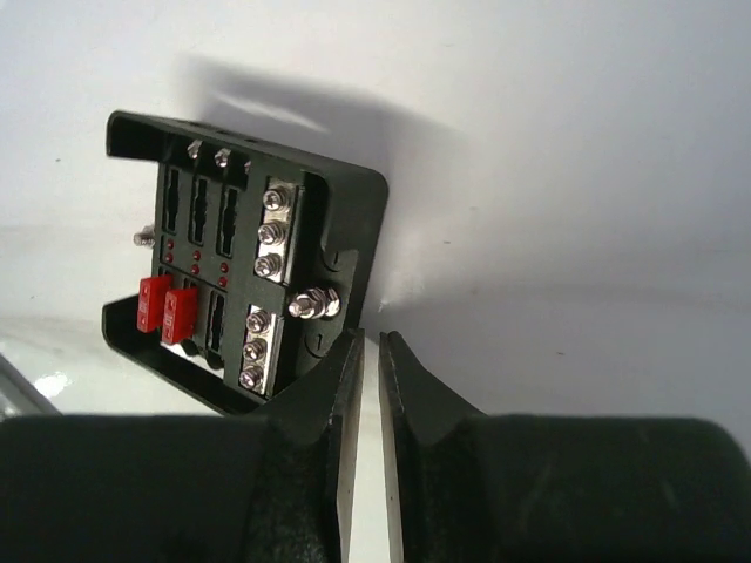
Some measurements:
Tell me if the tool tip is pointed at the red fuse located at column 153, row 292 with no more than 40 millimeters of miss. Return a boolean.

False

